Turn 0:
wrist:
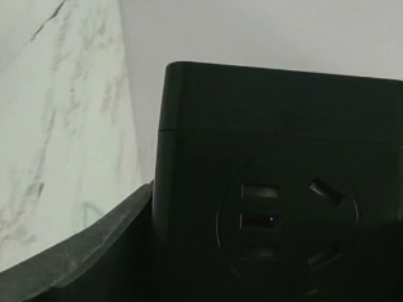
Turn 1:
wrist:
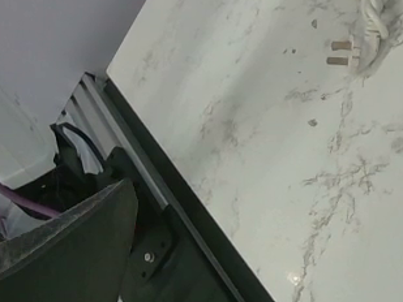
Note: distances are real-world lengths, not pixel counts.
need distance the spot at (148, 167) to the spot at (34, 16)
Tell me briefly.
Roughly 31.7cm.
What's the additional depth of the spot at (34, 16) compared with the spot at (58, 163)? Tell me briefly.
By about 25.9cm.
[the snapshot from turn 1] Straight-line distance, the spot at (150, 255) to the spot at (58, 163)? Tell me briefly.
approx 13.7cm
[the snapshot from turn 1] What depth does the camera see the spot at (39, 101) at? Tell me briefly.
The camera is 85.6cm from the spot at (39, 101).
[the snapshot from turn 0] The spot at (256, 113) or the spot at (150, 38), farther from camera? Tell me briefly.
The spot at (150, 38) lies farther out.
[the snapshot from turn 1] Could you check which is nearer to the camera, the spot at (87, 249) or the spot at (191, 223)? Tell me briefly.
Looks like the spot at (87, 249).
